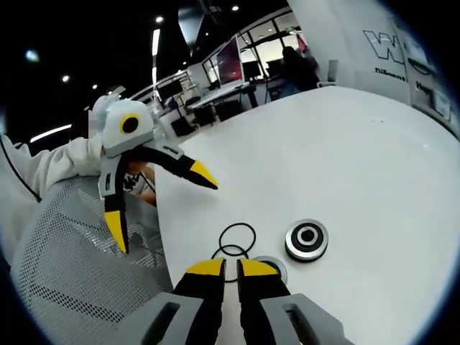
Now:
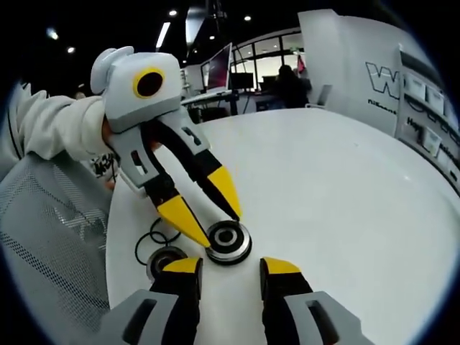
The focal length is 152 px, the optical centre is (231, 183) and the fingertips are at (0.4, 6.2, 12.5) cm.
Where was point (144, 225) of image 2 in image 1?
[211, 239]
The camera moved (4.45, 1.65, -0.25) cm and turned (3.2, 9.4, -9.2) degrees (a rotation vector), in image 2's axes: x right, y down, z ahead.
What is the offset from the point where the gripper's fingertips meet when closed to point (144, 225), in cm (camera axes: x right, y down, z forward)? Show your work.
Same point in image 1: (211, 239)
Lens distortion: too large to triangulate
Depth ≈ 16.5 cm
Right of the camera ≈ -11.0 cm
Down from the camera ≈ 5.3 cm
From the fingertips = (right, down, depth) − fingertips = (-11.0, 5.3, 16.5) − (0.4, 6.2, 12.5) = (-11.4, -0.9, 4.0) cm
Is that point where the fingertips would close? no
